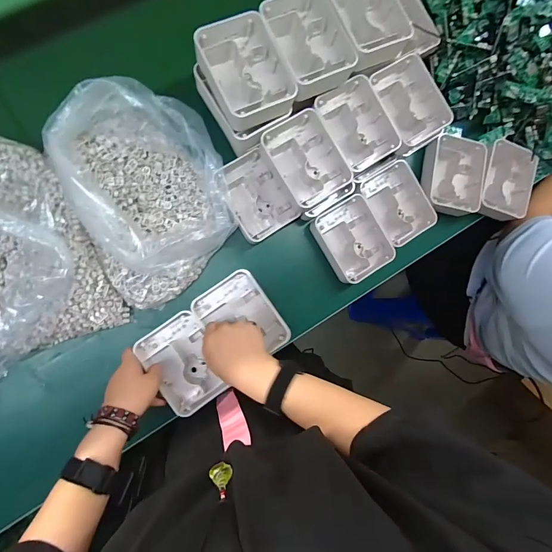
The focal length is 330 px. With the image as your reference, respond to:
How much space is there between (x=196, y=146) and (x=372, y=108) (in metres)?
0.280

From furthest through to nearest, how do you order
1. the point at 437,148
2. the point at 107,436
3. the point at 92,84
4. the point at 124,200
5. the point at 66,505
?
the point at 437,148 → the point at 124,200 → the point at 92,84 → the point at 107,436 → the point at 66,505

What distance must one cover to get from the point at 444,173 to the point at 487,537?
0.568 meters

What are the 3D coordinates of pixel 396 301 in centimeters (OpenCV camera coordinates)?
(45.6, 9.6, 126.4)

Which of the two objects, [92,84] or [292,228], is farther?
[292,228]

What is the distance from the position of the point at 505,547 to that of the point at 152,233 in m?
0.501

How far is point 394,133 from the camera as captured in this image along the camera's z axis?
1.700 feet

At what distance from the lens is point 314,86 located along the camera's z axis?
0.458 m

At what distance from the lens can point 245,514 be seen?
22.0cm

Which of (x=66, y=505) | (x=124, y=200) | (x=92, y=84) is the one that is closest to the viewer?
(x=66, y=505)

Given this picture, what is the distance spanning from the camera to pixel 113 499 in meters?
0.375

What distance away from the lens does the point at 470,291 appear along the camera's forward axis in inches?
29.27

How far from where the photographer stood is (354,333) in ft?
5.245

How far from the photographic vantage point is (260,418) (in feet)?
1.351

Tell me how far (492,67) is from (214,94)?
0.464m

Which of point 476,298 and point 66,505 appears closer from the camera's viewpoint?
point 66,505

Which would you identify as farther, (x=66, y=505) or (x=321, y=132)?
(x=321, y=132)

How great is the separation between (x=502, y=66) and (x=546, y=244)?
30.1 cm

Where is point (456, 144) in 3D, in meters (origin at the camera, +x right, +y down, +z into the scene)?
(0.332, -0.242, 0.613)

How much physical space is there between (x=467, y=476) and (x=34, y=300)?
20.02 inches

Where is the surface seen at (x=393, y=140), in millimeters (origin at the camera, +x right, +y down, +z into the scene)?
(185, -213, 525)

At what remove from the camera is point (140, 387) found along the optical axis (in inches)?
16.94

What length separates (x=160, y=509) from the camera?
26.2 centimetres
